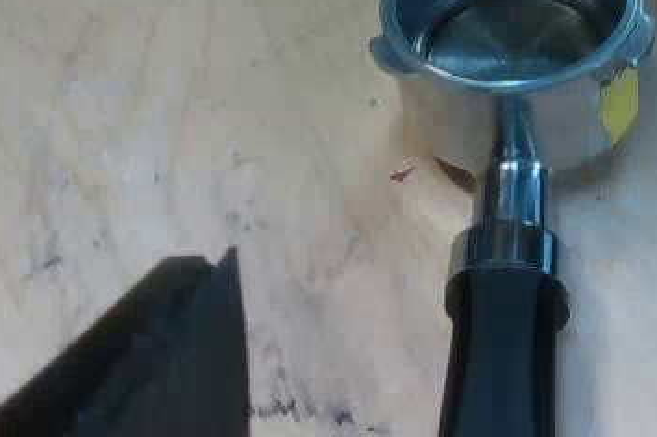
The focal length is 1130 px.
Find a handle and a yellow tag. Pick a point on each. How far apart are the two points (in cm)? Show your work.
Handle: at (509, 310), depth ~ 22.1 cm
Yellow tag: at (620, 93), depth ~ 24.8 cm
Difference in the image plane ~ 4.9 cm
Depth difference = 24.8 - 22.1 = 2.7 cm
Straight-line distance = sqrt(difference in the image plane**2 + depth difference**2) = sqrt(4.9**2 + 2.7**2) = 5.6 cm
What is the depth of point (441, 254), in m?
0.259
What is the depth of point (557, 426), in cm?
23.2
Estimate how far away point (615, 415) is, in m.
0.233
